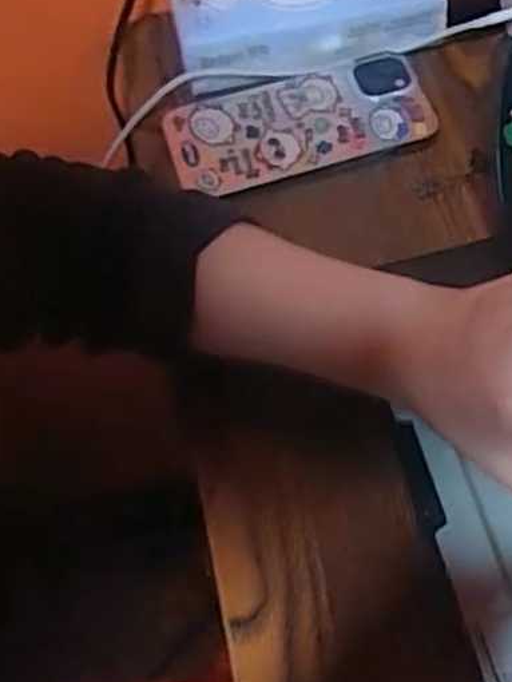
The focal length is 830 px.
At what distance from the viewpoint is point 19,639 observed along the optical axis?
1.109 metres

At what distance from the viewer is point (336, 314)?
13.38 inches

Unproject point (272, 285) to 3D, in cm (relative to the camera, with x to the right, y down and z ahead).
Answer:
(0.8, -2.3, 35.4)

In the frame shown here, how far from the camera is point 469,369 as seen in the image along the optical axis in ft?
0.900

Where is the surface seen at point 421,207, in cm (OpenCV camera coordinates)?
(9.0, -7.2, 44.3)

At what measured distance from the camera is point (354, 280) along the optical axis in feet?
1.124

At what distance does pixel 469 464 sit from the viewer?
13.34 inches

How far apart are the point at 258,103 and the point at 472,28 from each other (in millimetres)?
135

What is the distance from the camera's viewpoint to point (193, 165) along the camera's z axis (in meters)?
0.479

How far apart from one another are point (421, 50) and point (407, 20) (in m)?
0.021

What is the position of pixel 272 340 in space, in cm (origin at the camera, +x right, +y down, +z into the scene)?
(0.8, 0.0, 36.4)

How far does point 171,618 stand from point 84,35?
765 mm

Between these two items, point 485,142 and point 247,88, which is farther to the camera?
point 247,88

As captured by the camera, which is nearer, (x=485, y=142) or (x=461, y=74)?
(x=485, y=142)

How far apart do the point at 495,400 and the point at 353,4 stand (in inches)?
11.89

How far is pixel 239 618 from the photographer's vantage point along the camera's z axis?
1.119ft

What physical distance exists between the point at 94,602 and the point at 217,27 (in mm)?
832

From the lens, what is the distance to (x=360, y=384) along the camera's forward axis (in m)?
0.342

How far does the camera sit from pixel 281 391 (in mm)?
381

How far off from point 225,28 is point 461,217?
0.572ft
